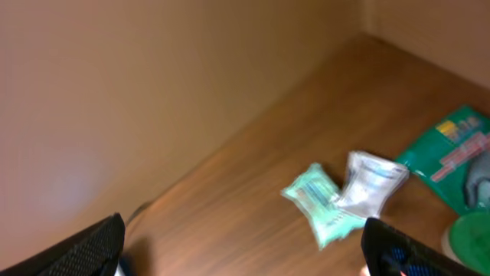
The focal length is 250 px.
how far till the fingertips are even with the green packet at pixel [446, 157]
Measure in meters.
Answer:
~0.259 m
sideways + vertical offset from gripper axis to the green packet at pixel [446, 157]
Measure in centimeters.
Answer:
right 31.0 cm; down 11.3 cm
